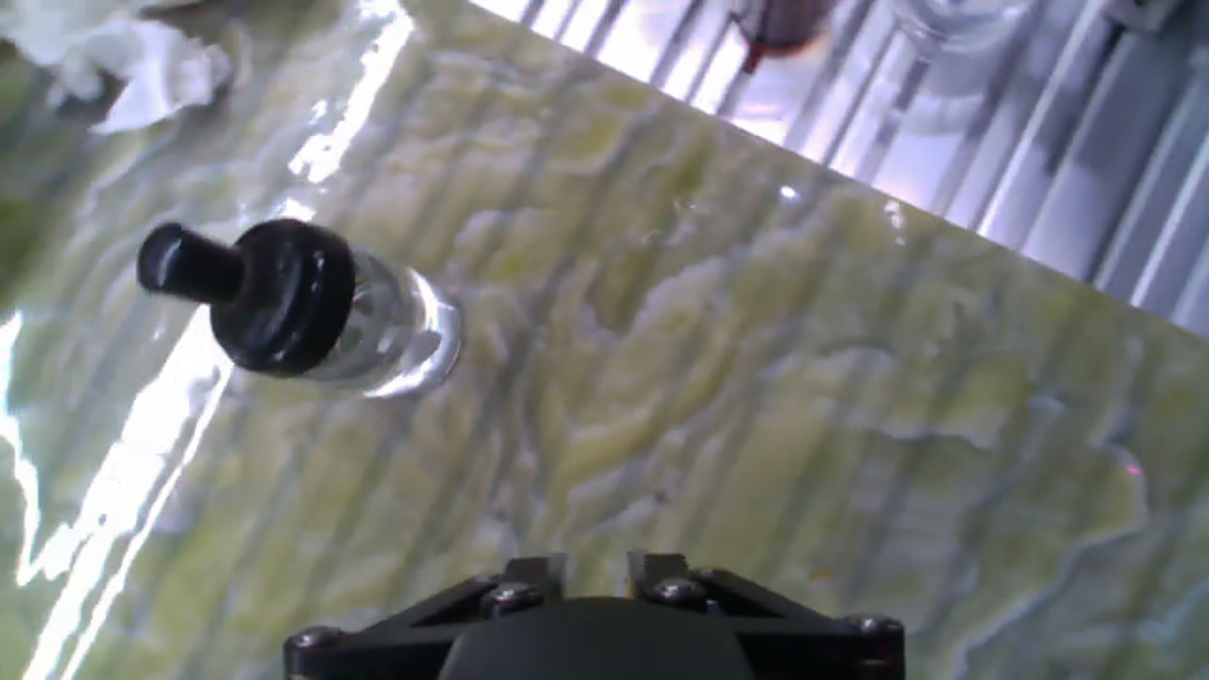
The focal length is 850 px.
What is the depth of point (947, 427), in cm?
43.3
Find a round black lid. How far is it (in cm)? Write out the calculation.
Pixel: (274, 282)
Edges: (246, 233), (246, 367)
Apparent span = 367 - 233 = 134 px
True span ≈ 4.5 cm
Distance = focal length · true span / apparent span = 850 · 4.5 / 134 = 28.5 cm
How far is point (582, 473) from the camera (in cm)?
43.1
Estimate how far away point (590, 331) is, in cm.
43.3
